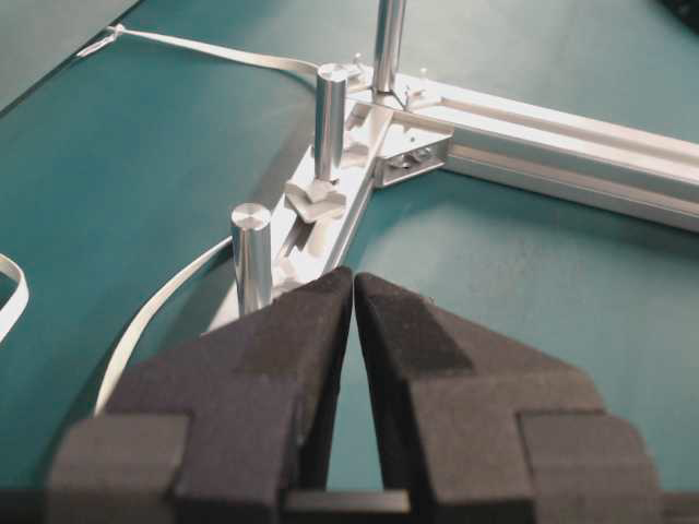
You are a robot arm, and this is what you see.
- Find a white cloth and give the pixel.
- White cloth not found.
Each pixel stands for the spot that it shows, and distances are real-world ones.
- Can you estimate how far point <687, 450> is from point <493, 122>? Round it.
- About 0.17 metres.
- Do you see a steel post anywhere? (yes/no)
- Yes.
